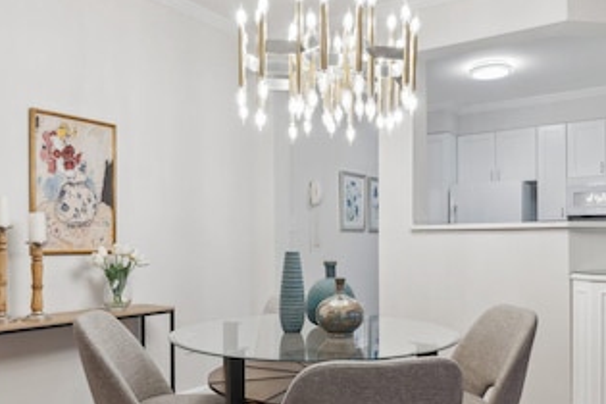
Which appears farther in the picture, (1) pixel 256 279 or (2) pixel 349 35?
(1) pixel 256 279

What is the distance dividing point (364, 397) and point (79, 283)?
2.31m

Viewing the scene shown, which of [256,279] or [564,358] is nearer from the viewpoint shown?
[564,358]

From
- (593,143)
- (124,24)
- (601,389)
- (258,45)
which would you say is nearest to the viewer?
(258,45)

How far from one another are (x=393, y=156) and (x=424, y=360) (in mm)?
2747

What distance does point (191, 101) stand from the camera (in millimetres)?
3931

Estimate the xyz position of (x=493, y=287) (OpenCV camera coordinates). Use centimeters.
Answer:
(112, 50, 345)

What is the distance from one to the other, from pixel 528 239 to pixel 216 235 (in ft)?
6.51

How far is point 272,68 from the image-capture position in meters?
4.04

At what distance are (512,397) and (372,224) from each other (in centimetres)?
451

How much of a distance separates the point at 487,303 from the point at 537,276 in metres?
0.33

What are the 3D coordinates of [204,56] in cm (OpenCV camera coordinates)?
(-64, -94, 405)

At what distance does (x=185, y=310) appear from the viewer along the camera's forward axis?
378cm

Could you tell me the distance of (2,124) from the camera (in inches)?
114

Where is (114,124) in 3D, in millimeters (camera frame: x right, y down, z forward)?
(-1041, -423, 3400)

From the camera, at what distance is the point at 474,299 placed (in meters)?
3.51

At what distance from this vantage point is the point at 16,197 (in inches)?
115

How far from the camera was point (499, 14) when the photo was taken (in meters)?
3.53

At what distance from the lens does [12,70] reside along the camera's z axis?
2.96 metres

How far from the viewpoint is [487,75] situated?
507 centimetres

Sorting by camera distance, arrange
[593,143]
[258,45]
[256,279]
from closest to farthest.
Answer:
1. [258,45]
2. [256,279]
3. [593,143]

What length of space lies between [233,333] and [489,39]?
2471mm

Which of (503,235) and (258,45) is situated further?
(503,235)
